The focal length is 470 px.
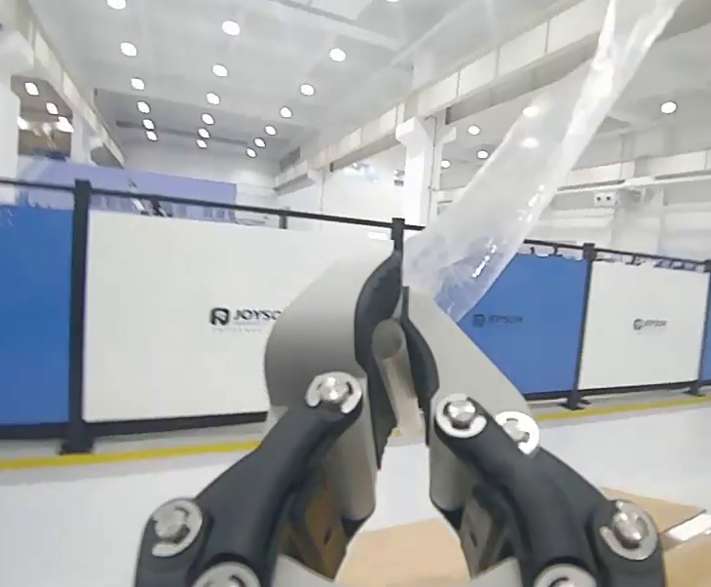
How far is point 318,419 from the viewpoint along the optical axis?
8.8 centimetres

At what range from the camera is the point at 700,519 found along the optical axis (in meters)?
0.320

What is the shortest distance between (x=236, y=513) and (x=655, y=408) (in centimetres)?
375.1

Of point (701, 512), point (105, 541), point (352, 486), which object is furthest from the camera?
point (105, 541)

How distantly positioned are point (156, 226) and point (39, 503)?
3.842ft

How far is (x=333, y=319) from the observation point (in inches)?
4.30

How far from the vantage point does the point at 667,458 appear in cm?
236.0

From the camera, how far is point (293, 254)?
2363 millimetres

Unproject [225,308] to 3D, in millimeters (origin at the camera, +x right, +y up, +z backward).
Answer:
(-622, -72, -2296)

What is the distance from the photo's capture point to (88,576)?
132.3cm

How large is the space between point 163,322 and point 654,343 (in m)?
3.202

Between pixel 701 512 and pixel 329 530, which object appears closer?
pixel 329 530

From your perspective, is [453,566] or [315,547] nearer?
[315,547]

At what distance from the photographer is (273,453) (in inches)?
3.28

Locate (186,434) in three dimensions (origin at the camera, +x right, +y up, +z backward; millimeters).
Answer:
(-825, -690, -2335)

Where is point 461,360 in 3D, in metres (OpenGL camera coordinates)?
(0.023, -0.015, -0.102)

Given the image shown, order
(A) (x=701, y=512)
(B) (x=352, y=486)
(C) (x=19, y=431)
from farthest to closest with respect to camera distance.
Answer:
(C) (x=19, y=431), (A) (x=701, y=512), (B) (x=352, y=486)

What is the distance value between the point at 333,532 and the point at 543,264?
297.8cm

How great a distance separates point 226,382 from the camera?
92.04 inches

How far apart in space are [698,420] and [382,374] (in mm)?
3655

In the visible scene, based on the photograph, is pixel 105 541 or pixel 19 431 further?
pixel 19 431

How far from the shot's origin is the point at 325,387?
0.092 metres

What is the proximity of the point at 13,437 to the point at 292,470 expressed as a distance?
2484 millimetres
